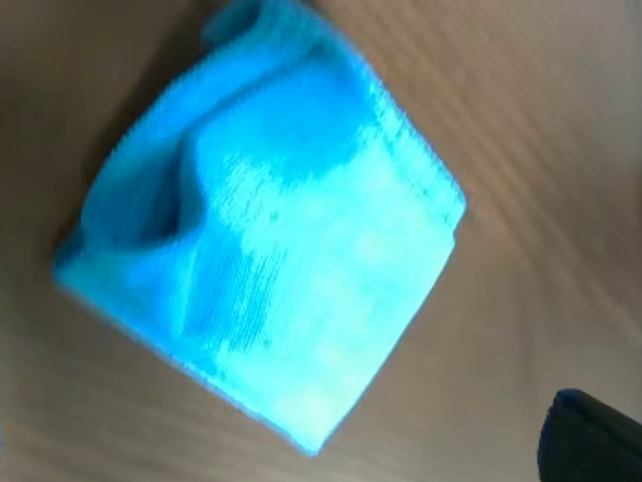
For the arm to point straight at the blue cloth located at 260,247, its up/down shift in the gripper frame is 4 centimetres down.
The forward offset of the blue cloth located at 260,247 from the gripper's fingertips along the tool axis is 12 centimetres.
